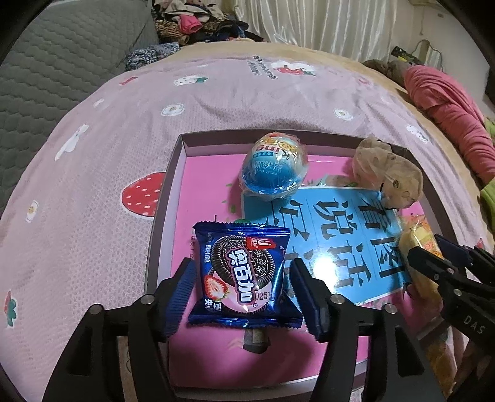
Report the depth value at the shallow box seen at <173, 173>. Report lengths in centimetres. Roughly 16.0 centimetres.
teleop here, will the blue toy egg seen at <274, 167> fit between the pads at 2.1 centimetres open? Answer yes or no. No.
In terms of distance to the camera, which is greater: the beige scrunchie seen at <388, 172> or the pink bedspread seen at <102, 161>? The pink bedspread is further away.
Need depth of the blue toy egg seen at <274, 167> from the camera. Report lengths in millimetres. Around 134 millimetres.
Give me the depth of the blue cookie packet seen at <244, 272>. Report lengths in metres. It's about 0.110 metres away.
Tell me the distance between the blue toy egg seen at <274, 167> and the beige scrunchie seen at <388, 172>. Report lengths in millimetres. 109 millimetres or so.
